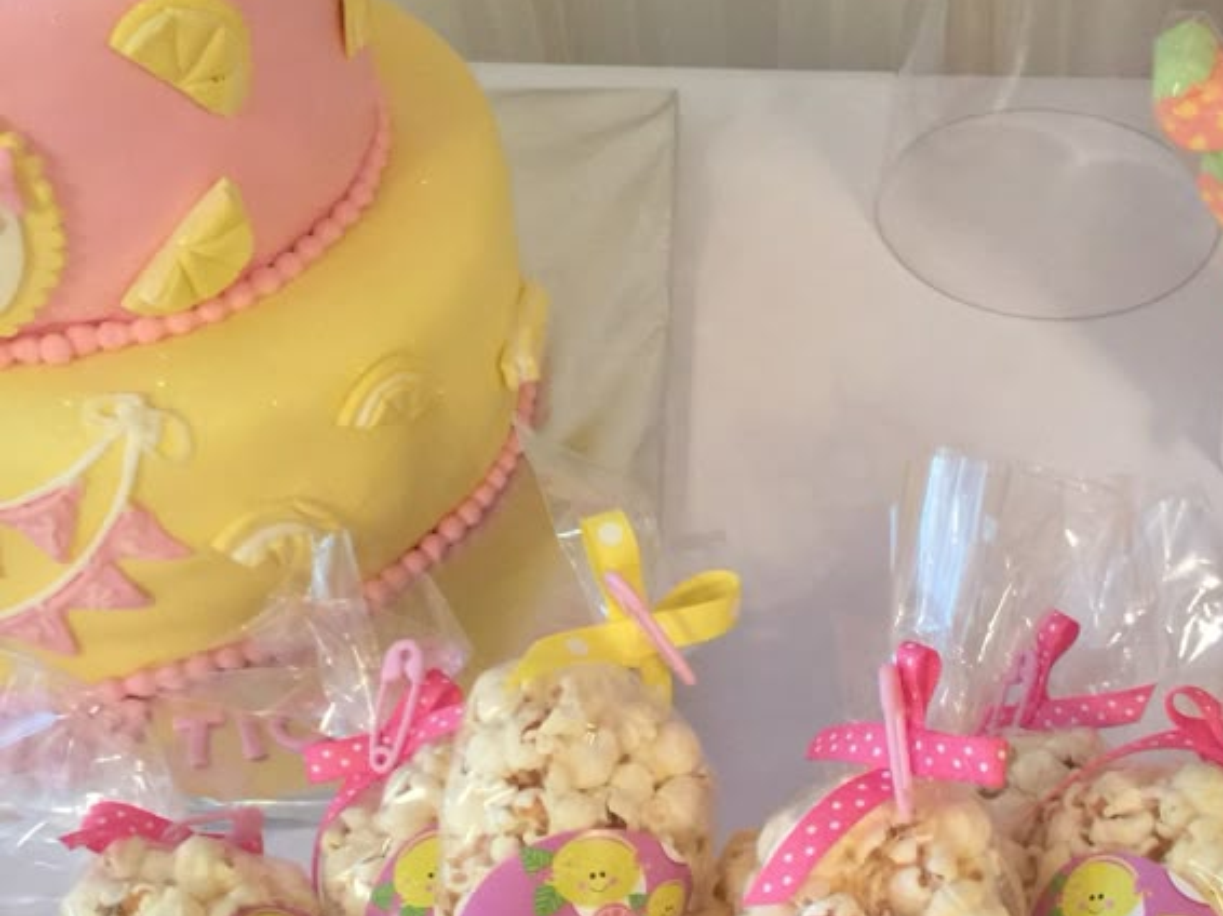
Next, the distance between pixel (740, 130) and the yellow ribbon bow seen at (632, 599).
~403 millimetres
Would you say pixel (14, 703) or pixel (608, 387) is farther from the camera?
My answer is pixel (608, 387).
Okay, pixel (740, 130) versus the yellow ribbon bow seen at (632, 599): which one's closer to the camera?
The yellow ribbon bow seen at (632, 599), by the look of it.
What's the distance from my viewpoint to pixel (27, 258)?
639 millimetres or so.
